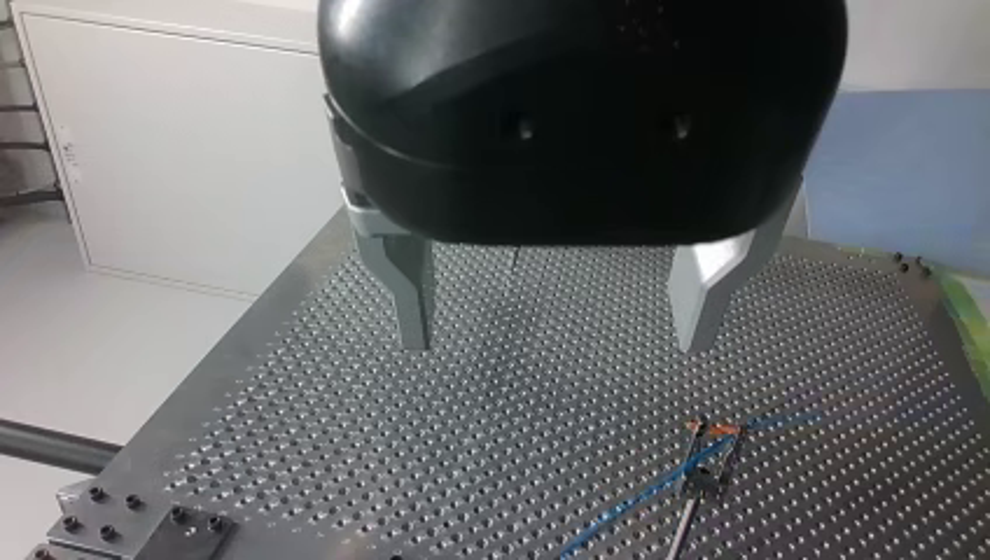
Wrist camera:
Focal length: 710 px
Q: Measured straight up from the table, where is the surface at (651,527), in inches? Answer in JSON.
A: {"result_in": 0.0}
